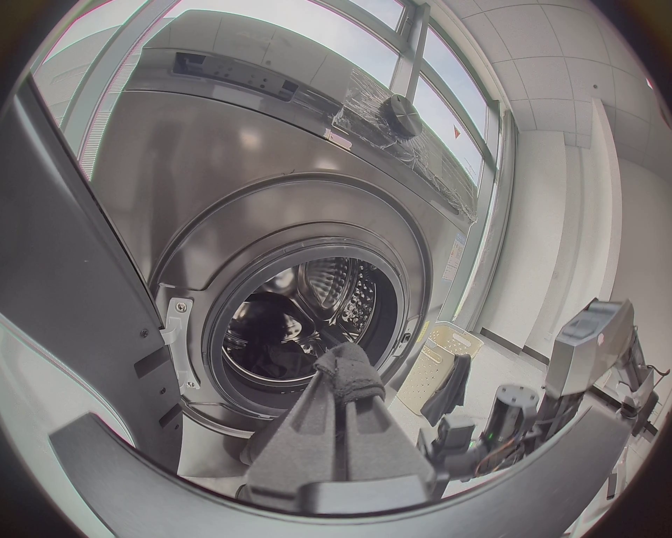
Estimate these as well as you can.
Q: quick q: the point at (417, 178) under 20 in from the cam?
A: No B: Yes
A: B: Yes
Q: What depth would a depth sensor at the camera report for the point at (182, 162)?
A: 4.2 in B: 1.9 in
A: A: 4.2 in
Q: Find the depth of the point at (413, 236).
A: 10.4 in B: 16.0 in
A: A: 10.4 in
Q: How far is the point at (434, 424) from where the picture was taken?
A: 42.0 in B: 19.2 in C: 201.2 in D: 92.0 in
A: B: 19.2 in
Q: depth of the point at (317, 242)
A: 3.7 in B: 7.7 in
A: B: 7.7 in
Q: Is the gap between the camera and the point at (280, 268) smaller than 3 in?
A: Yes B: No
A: B: No
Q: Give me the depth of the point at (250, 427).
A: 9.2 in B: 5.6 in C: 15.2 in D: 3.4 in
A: A: 9.2 in
